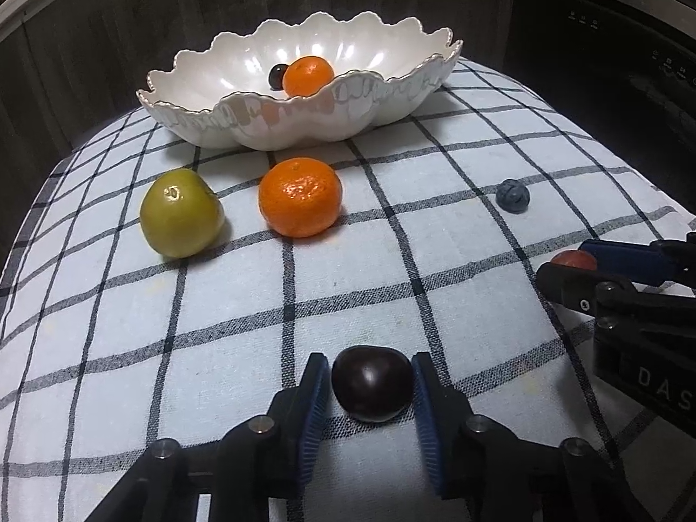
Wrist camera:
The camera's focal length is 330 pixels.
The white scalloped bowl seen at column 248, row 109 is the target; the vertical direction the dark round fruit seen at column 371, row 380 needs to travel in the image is up.
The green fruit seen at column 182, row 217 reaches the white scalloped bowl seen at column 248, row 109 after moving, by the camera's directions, 2.5cm to the right, 6.3cm up and 1.4cm forward.
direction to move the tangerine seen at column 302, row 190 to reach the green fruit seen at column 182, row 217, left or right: left
